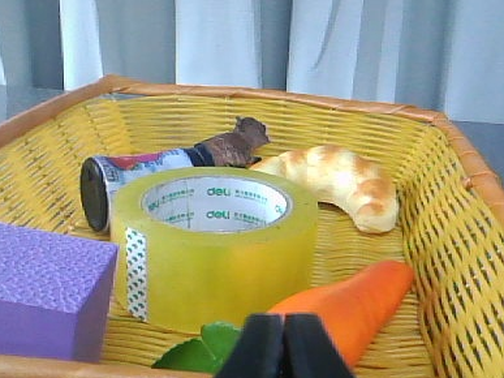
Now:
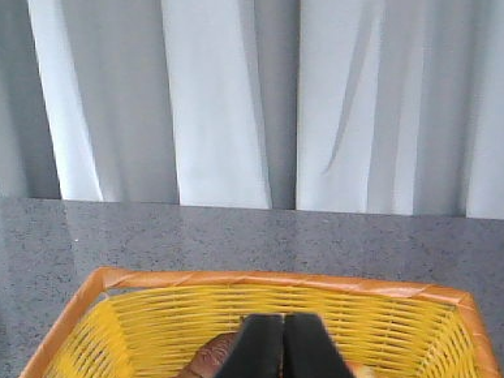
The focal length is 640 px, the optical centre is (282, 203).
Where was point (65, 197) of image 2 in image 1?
[68, 88]
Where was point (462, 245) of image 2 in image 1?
hidden
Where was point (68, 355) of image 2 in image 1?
[80, 116]
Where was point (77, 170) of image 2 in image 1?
[83, 58]
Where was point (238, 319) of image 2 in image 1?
[233, 129]
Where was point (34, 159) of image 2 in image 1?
[41, 54]
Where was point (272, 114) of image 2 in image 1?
[269, 10]
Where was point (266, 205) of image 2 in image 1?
hidden
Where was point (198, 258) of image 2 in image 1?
hidden
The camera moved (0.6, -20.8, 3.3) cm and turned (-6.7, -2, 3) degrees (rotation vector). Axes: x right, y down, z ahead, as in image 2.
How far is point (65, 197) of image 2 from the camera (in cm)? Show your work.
Match in image 1: (68, 88)
Lens distortion: small
Without the rotation = (68, 88) rotated by (6.7, 2, -3) degrees = (79, 22)
Disparity in y = 22 − 197 = -175 px
Pixels from centre = 22 − 203 = -181 px
Depth = (focal length × move down − pixels from centre × move ahead) ÷ disparity = (640 × (-20.8) − (-181) × 3.3) ÷ (-175) = (-13312 − (-597.3)) ÷ (-175) = -12714.7 ÷ (-175) = 72.7 cm
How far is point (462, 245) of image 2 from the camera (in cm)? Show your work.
Match in image 1: hidden, so can't triangulate
Depth ≈ 64.3 cm
